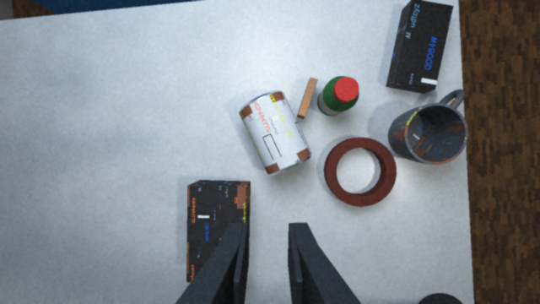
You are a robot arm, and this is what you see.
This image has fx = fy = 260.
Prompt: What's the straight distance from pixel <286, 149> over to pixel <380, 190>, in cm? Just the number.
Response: 16.7

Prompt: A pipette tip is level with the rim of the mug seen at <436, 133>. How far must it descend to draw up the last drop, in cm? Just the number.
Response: 6.5

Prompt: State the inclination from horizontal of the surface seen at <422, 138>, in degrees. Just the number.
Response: 0

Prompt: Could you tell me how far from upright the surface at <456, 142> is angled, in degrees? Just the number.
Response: 1

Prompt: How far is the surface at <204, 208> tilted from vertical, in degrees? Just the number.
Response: 90

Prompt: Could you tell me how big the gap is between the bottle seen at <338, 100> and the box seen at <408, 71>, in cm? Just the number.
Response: 6.5

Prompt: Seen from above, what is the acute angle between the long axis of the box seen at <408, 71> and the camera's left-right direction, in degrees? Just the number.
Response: 79

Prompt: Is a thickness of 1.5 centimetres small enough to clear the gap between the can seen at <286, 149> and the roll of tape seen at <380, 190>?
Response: Yes.

